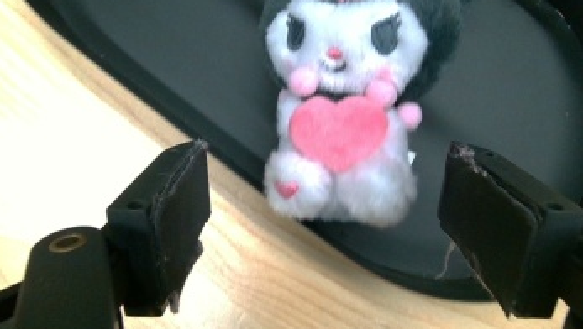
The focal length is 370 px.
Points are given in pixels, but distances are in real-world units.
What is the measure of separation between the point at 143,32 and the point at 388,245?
5.86 inches

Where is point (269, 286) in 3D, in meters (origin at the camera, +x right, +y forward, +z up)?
(-0.010, 0.163, -0.054)

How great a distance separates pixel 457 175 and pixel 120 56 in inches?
6.01

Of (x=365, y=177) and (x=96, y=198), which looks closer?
(x=365, y=177)

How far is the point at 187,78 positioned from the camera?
167 millimetres

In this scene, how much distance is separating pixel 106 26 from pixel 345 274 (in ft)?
0.522

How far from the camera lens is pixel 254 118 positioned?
166mm

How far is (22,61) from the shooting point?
0.553 feet

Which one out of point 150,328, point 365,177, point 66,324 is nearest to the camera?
point 66,324

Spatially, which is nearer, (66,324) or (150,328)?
(66,324)

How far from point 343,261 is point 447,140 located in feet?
0.240

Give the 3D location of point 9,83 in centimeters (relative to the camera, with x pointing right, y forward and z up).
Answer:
(-13.1, 16.8, 3.8)

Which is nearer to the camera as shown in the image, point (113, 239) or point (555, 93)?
point (113, 239)

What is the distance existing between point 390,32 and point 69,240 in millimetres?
103

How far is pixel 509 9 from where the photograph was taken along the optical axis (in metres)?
0.171

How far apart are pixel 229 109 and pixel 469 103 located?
0.112m

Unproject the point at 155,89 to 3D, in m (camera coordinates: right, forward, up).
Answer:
(-0.062, 0.166, 0.034)

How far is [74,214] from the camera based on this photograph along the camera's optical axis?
164 mm

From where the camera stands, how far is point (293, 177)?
0.383 feet

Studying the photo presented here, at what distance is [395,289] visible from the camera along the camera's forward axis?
164 millimetres

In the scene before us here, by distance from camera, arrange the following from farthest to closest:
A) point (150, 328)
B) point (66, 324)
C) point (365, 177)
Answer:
point (150, 328) > point (365, 177) > point (66, 324)

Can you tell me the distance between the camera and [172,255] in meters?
0.075

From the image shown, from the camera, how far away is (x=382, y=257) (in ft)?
0.531
